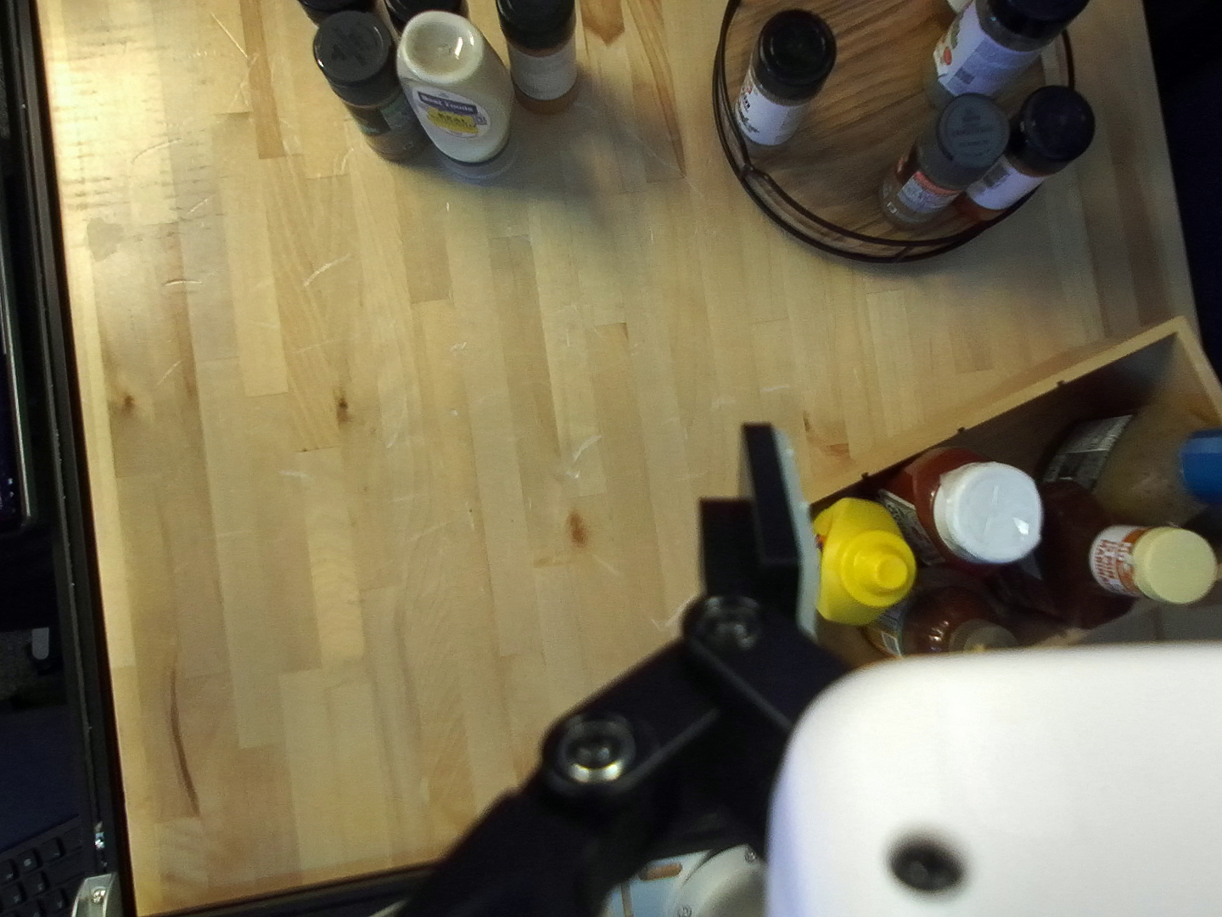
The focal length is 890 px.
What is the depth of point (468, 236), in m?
0.60
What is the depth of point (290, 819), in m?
0.57
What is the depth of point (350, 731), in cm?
57.5
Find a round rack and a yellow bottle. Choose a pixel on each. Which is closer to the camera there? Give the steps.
Round rack: pixel (809, 179), depth: about 59.7 cm
Yellow bottle: pixel (866, 581), depth: about 45.7 cm
Comparison: 45.7 < 59.7
Closer: yellow bottle
